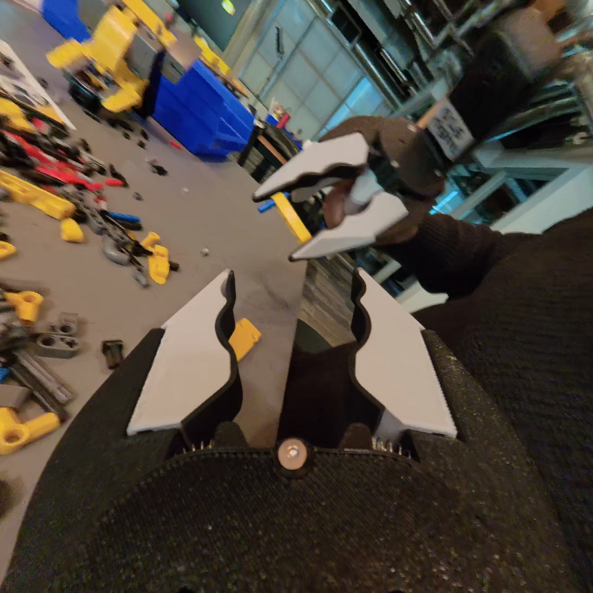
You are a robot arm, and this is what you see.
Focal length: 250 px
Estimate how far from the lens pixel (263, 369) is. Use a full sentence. The range from the camera to pixel (263, 369) is 8.3 inches.
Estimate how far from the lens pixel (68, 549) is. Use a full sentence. The range from the camera to pixel (68, 549) is 1.7 inches.
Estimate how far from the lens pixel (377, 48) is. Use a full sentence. The range from the camera to pixel (377, 48) is 173.3 inches.
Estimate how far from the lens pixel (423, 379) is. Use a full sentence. The range from the camera to pixel (423, 379) is 2.9 inches.
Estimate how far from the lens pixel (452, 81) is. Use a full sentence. The range from the camera to pixel (452, 81) is 118.1 inches.
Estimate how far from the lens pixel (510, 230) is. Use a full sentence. The range from the camera to pixel (510, 230) is 99.5 inches.
